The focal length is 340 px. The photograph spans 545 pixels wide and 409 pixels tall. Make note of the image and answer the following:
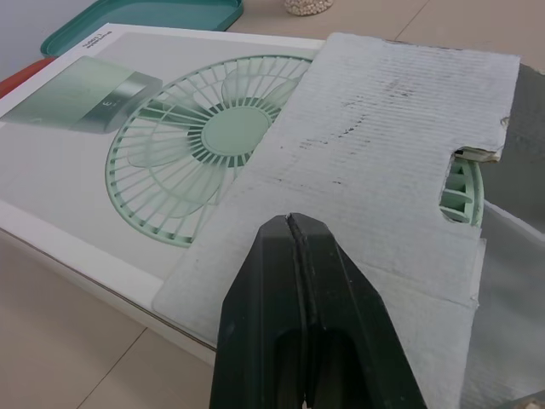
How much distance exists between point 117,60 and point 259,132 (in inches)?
4.52

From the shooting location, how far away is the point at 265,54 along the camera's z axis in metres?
0.163

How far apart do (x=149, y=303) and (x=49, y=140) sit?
0.358 feet

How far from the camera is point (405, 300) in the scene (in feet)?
0.278

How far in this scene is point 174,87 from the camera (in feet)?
0.526

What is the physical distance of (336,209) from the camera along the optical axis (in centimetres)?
10.5

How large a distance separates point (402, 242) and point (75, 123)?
0.154 metres

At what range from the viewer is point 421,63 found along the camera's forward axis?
13.7 cm

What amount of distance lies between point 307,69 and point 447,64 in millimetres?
57

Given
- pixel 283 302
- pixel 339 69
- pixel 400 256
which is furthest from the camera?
pixel 339 69

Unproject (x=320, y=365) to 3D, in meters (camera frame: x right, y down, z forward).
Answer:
(0.009, 0.030, 0.063)

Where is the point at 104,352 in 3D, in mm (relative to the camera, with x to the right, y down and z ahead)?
(-95, 83, 185)

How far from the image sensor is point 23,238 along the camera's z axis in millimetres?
120

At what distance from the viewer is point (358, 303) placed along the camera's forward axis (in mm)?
67

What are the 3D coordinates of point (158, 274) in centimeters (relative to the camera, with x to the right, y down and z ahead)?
(-3.5, 2.1, 10.0)

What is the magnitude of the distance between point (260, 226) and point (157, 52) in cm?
13.6

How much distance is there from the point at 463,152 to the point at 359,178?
0.036 metres

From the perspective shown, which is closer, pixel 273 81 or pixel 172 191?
pixel 172 191

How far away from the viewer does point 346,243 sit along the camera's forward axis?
9.7 centimetres

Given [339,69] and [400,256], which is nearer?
[400,256]

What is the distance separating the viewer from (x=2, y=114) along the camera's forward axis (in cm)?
17.6

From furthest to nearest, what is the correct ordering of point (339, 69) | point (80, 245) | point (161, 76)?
point (161, 76) > point (339, 69) > point (80, 245)

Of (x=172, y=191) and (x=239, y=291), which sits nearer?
(x=239, y=291)
